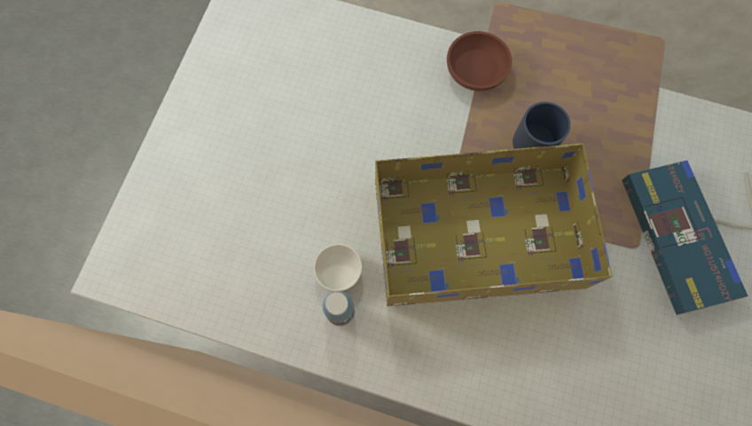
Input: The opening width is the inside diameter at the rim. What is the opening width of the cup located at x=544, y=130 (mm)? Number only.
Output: 66
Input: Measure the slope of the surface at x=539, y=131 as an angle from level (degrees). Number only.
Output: 1
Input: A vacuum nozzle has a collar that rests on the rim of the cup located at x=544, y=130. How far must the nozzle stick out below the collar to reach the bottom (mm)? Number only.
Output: 70
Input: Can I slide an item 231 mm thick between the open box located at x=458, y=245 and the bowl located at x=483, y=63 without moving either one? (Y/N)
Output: N
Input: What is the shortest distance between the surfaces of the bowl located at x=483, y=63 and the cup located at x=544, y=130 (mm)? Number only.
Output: 73
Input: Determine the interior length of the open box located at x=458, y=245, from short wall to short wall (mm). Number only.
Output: 308
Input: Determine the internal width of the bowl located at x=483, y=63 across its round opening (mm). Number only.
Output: 101
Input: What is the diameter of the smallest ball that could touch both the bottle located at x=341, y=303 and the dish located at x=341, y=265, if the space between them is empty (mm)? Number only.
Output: 5
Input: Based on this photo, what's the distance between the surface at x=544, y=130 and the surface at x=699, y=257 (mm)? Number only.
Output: 307
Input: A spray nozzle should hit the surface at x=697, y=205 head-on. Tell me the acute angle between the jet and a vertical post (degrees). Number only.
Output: 0
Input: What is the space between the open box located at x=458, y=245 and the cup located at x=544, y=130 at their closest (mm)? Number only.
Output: 11
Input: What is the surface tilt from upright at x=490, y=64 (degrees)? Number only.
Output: 90
